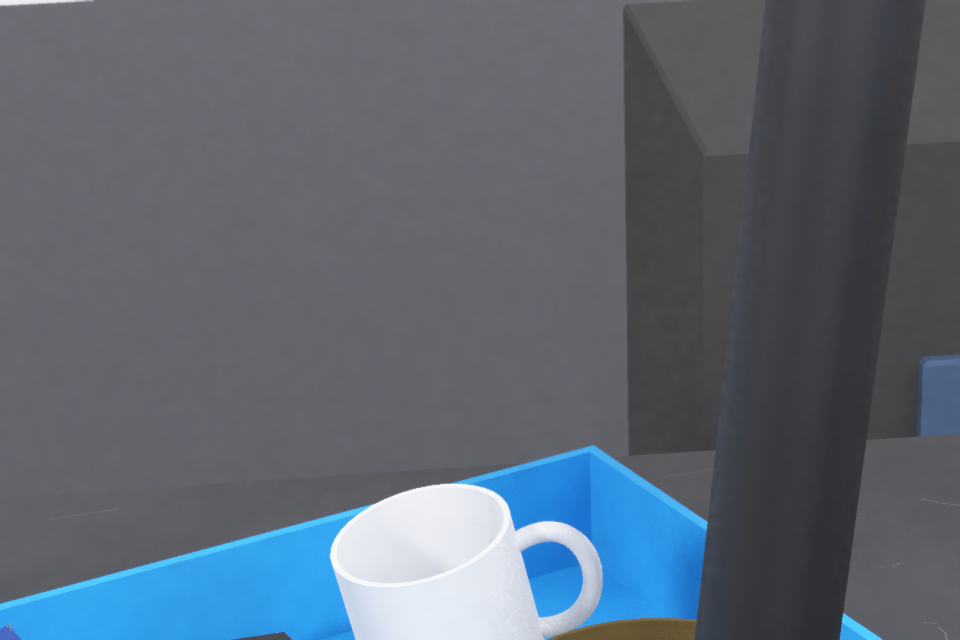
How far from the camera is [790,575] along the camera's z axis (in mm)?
892

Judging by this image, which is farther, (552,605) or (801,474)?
(552,605)

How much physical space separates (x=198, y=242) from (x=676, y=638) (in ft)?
9.168

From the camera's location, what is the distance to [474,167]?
4.386 metres

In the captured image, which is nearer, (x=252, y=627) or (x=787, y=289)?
(x=787, y=289)

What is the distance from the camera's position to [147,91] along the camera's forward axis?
15.973 ft

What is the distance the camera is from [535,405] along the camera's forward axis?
344.9cm

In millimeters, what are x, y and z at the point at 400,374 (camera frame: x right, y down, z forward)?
(-109, 75, 3563)

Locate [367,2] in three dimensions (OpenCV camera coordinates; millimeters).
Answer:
(-236, -665, 5422)

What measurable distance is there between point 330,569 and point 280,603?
0.112 ft

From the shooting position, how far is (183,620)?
4.653 ft

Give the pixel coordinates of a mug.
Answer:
(462,593)

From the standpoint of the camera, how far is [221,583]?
1423 millimetres

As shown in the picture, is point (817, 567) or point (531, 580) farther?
point (531, 580)

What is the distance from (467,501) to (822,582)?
0.419 meters

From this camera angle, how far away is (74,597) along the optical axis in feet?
4.528

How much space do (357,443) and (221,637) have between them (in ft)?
6.302

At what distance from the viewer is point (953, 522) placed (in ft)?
5.201
